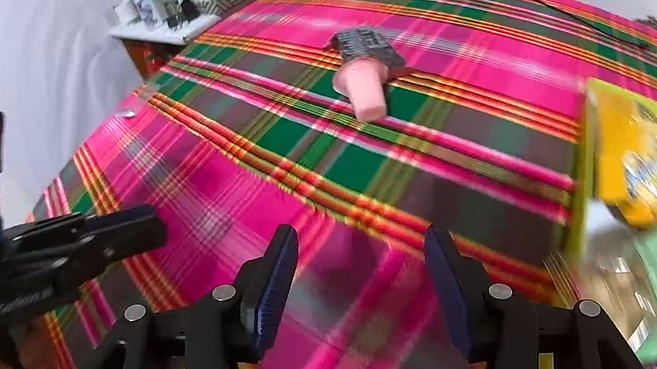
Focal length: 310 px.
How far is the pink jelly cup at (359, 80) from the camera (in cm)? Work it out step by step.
True span ≈ 5.3 cm
Endpoints: (358, 120), (361, 57)
Apparent span = √((361 - 358)² + (120 - 57)²) = 63 px
Distance from the camera = focal length × true span / apparent span = 310 × 5.3 / 63 = 26.1 cm
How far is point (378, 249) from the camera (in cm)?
18.3
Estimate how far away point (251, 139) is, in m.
0.268
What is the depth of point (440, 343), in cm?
14.0
